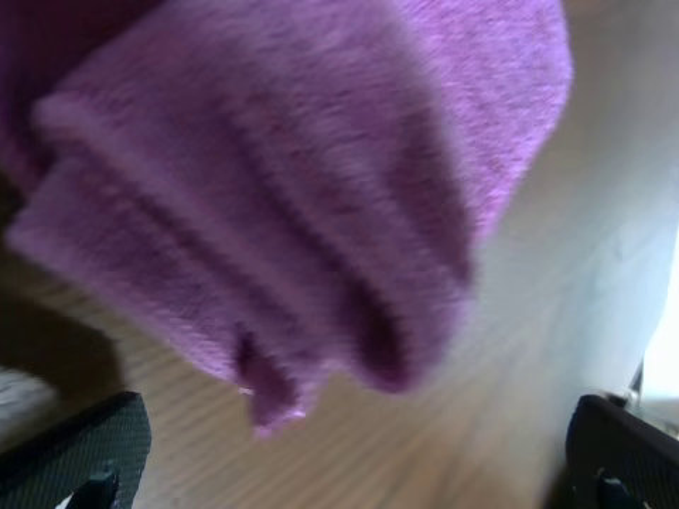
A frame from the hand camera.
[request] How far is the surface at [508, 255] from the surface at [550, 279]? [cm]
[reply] It's about 8.5 cm.
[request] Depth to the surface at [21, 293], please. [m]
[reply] Somewhere near 0.087 m.
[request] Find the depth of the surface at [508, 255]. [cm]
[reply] It's 24.9 cm away.
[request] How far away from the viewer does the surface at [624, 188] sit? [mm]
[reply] It's about 428 mm away.
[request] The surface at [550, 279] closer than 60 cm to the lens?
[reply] Yes
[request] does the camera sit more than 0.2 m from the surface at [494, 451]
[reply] Yes
